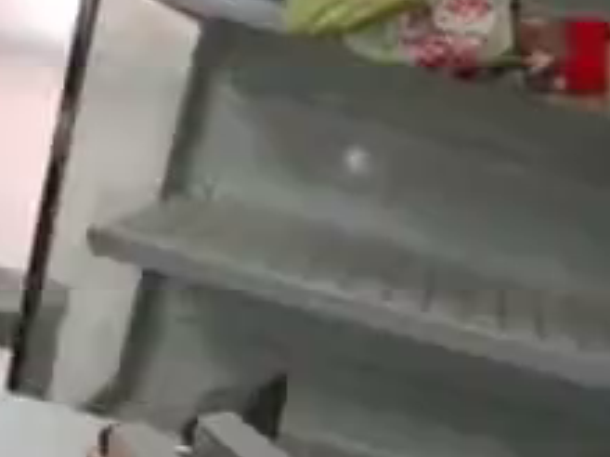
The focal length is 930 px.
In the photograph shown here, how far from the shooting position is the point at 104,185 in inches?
53.89

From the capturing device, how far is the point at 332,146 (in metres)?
1.622

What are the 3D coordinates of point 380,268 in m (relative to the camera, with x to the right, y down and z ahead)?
(0.122, 0.062, 1.442)

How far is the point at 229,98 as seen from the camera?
1656 millimetres

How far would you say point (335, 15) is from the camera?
3.986 feet

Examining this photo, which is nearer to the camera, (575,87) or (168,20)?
(575,87)

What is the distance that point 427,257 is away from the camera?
157.7cm

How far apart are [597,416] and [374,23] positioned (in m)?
0.804

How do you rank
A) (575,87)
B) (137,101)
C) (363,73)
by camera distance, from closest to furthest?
(575,87), (137,101), (363,73)

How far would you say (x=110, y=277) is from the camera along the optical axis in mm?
1487

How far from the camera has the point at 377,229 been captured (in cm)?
162.1

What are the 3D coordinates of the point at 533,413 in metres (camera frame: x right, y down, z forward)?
(0.401, 0.323, 1.584)

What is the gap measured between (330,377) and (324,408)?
0.187 ft

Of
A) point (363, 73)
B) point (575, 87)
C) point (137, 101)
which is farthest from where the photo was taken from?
point (363, 73)

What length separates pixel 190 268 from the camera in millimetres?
1328

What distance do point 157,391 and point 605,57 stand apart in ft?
3.328

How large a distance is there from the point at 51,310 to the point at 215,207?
367 millimetres

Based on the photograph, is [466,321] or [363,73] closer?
[466,321]

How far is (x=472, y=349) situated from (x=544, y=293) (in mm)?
315

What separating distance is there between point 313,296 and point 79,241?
1.092 feet

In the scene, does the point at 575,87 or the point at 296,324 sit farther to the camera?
the point at 296,324

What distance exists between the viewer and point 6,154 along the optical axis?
6.601 feet

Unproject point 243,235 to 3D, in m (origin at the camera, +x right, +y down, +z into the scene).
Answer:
(-0.089, 0.010, 1.480)
